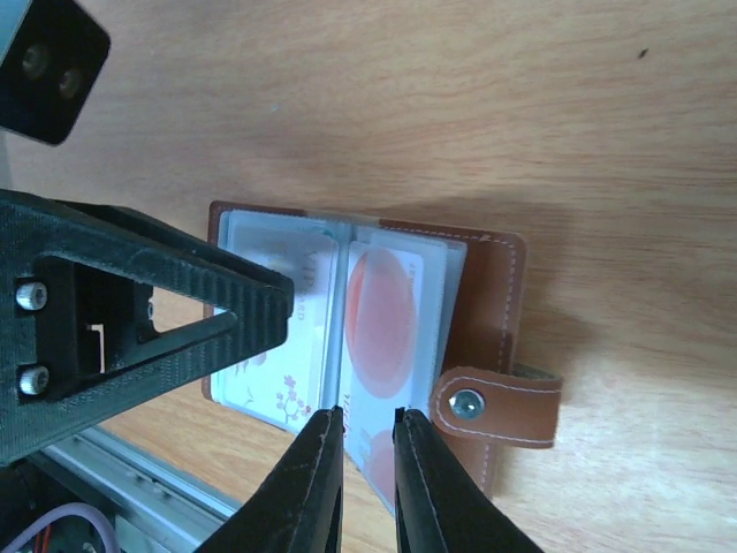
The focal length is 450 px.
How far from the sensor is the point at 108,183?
280 mm

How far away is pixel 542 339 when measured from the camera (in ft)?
0.503

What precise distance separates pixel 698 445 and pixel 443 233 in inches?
3.87

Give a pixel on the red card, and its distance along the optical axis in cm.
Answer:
[386, 310], 15.7 cm

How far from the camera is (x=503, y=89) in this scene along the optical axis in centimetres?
15.4

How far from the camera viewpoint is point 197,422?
0.824 feet

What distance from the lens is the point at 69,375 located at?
0.391 feet

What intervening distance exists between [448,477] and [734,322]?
0.113m

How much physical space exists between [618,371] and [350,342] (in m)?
0.093

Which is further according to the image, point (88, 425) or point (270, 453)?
point (270, 453)

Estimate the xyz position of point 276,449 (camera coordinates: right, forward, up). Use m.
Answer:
(-0.043, 0.221, -0.087)

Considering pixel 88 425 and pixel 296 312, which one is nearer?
pixel 88 425

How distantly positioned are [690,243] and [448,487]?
0.114 meters

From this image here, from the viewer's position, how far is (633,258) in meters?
0.138

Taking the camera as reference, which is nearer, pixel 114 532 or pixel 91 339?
pixel 91 339

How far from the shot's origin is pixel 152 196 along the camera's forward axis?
0.258 metres

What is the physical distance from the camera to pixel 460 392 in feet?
0.427

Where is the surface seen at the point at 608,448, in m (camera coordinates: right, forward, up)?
(0.079, 0.145, -0.057)
